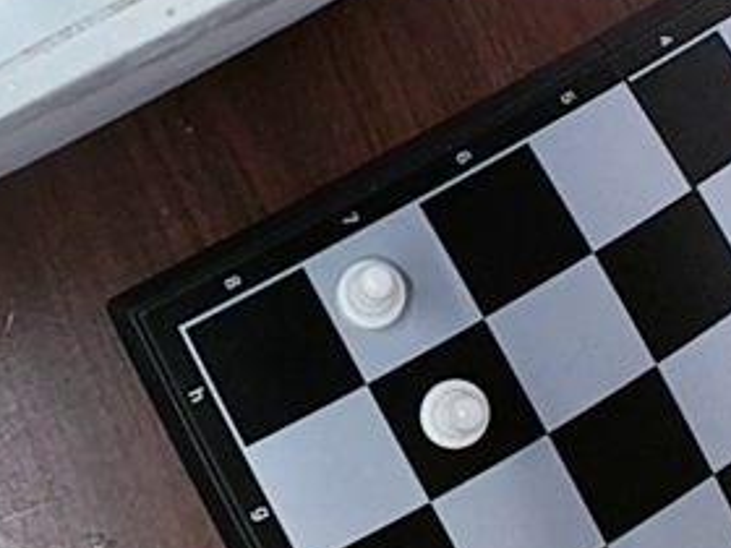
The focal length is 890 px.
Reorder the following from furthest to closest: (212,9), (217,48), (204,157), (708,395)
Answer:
(204,157)
(708,395)
(217,48)
(212,9)

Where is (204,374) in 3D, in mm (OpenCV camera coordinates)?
(-37, 24, 205)

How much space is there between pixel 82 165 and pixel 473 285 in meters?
0.107

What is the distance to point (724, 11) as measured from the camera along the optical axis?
22.3 centimetres

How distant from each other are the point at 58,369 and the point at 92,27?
0.105 m

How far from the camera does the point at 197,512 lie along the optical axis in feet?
0.710

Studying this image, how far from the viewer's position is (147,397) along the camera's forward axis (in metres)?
0.205

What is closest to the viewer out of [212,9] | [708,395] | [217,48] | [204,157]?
[212,9]

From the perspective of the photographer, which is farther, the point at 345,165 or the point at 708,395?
the point at 345,165

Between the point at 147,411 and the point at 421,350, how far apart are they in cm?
7.1

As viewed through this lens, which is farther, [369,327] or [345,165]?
[345,165]

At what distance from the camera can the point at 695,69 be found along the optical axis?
22.0 cm

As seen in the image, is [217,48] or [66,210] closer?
[217,48]

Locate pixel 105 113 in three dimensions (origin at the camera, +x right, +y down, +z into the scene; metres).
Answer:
(-0.059, -0.036, 0.193)

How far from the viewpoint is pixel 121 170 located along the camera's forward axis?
0.227 metres

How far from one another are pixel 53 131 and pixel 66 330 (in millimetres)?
61

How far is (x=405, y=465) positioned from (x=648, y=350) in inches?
2.53

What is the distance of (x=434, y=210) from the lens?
0.213m

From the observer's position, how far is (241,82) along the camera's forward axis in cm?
23.2

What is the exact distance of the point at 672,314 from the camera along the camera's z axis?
210 millimetres

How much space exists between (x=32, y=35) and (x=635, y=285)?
17.4cm

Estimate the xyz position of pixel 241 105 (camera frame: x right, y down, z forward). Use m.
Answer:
(-0.033, -0.045, 0.231)

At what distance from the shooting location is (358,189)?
8.39 inches
